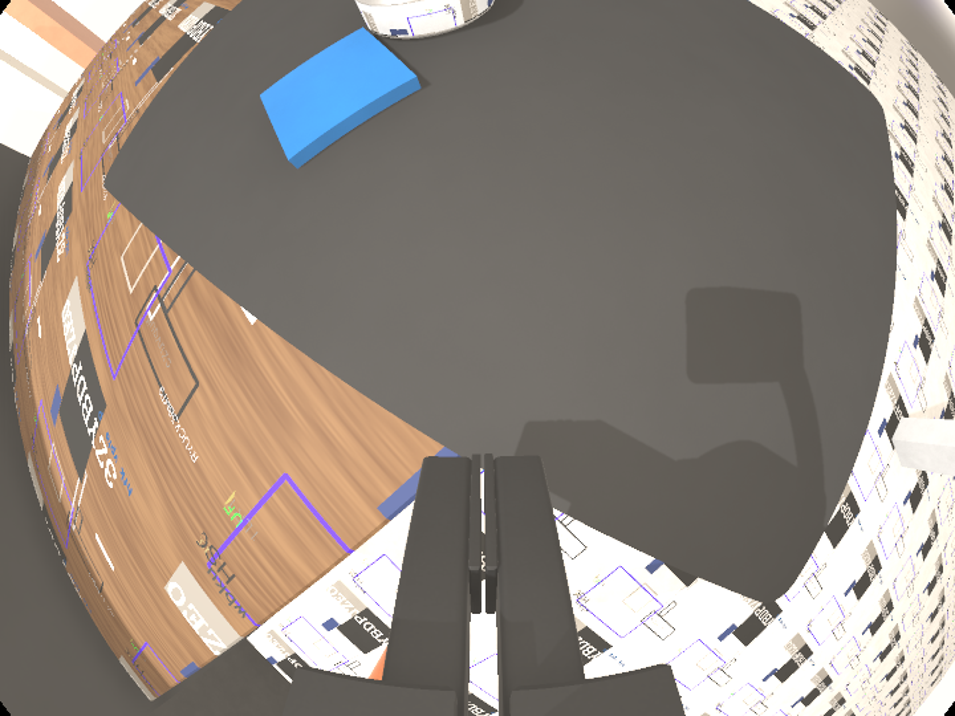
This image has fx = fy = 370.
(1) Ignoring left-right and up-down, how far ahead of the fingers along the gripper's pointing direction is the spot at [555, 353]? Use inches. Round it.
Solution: Looks like 2 inches.
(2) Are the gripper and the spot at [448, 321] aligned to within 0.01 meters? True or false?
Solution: False.
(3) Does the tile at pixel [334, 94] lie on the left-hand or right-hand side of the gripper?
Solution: Left, as far as I can tell.
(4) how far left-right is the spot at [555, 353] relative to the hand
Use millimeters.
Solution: Best guess: 27 millimeters right.
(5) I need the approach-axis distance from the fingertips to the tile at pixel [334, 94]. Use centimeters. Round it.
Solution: The tile at pixel [334, 94]: 11 centimeters.
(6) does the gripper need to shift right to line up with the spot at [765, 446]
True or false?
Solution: True.
